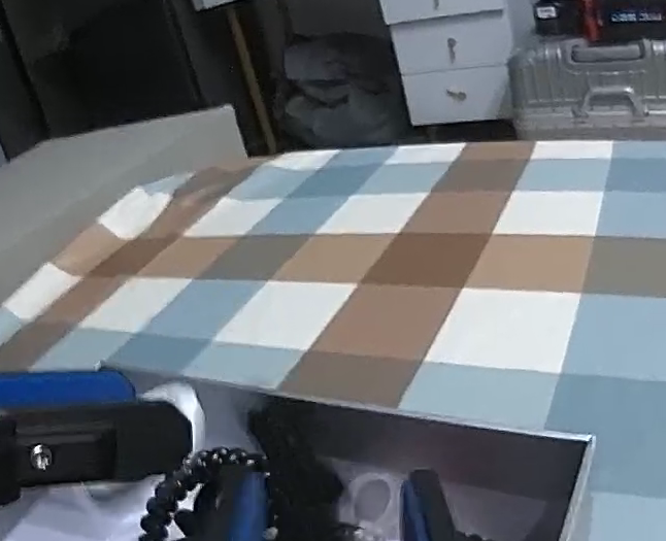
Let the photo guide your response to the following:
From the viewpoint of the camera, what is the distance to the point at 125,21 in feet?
6.410

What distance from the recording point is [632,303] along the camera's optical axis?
0.928 feet

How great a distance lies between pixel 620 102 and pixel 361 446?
1302mm

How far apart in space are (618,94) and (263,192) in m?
1.017

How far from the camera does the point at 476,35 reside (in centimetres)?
156.1

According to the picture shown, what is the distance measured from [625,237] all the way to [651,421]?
0.495 ft

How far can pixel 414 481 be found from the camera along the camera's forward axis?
110 mm

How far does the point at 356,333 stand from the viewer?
1.057 ft

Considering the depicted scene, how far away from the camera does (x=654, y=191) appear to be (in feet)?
1.243

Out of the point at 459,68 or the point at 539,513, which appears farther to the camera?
the point at 459,68

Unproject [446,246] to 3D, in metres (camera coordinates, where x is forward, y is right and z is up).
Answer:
(0.379, 0.068, 0.015)

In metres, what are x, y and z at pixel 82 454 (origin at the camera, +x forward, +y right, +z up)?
(0.126, -0.054, -0.039)

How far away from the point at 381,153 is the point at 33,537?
1.461 feet

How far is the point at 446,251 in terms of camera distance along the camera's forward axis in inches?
14.68

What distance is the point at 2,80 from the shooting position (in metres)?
2.453

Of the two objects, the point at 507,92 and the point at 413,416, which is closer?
the point at 413,416

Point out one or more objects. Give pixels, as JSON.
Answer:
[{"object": "beaded strand", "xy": [170, 504]}]

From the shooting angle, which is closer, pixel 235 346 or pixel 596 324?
pixel 596 324
